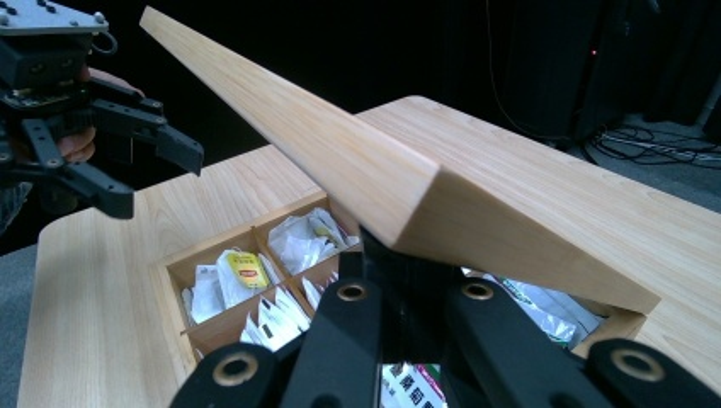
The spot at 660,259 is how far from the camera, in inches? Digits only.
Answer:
12.9
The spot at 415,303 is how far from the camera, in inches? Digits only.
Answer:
3.1
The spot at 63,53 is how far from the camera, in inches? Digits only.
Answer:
9.0
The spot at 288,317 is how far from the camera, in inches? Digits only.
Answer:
8.7
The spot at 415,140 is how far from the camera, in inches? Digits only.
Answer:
21.2
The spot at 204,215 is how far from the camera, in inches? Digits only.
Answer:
17.3
